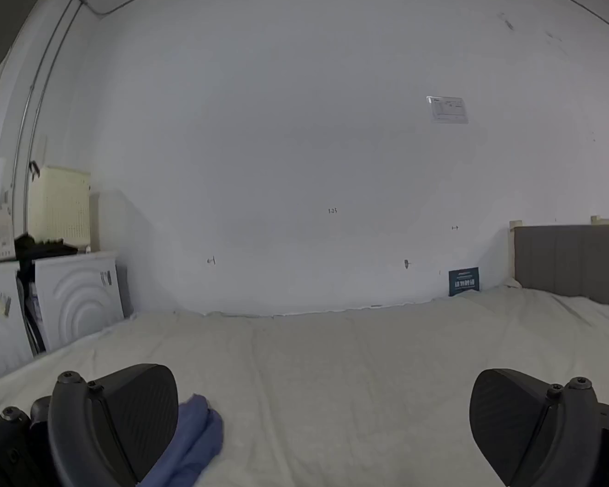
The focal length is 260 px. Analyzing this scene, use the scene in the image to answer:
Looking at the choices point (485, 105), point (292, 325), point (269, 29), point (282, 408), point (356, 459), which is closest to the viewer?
point (356, 459)

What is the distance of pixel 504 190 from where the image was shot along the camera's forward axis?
3.631 feet

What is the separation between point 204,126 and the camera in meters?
1.29

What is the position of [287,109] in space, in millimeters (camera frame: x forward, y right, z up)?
(1233, -96, 685)

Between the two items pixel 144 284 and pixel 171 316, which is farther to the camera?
pixel 144 284

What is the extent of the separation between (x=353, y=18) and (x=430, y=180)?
108.7cm

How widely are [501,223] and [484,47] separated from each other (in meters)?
1.14

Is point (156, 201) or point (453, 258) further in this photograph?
point (156, 201)

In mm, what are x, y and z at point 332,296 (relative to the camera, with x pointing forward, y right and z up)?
(1231, 133, -251)

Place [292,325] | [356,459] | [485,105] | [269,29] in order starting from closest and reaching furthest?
[356,459] → [292,325] → [485,105] → [269,29]

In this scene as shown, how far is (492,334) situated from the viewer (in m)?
0.60

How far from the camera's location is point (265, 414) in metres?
0.44

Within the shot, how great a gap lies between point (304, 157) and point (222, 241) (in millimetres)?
582

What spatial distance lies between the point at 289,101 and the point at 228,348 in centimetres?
116.7

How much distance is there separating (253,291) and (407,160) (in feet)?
3.29

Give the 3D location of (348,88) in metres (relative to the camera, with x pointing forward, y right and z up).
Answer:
(1.191, 0.217, 0.805)

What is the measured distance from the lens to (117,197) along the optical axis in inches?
54.54

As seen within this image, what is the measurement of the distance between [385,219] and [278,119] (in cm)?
73.5

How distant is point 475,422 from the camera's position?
0.07 m

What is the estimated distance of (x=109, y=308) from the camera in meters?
1.16

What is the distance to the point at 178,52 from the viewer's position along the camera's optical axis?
1298 millimetres

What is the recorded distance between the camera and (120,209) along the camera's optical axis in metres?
1.39

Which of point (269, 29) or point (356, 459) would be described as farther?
point (269, 29)
